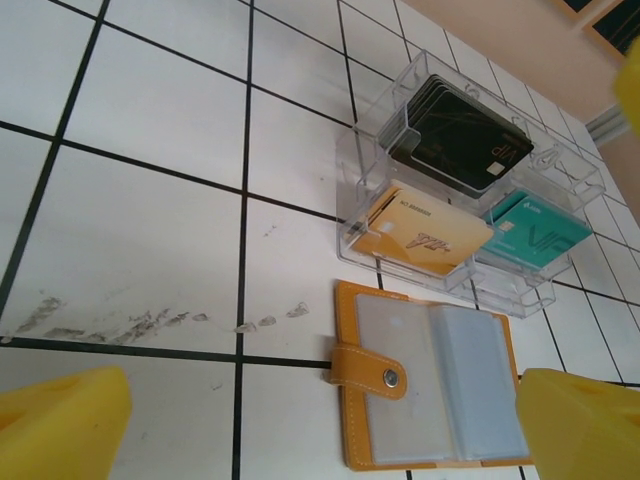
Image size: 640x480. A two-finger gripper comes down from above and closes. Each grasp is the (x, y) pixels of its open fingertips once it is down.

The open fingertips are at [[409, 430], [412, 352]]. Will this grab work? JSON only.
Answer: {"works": false, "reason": "slips"}

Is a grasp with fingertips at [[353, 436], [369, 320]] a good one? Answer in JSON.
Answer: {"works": true}

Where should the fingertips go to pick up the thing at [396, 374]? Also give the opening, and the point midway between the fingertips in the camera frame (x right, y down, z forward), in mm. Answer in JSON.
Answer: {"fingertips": [[365, 417], [371, 337]], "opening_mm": 44, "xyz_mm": [28, 73, 217]}

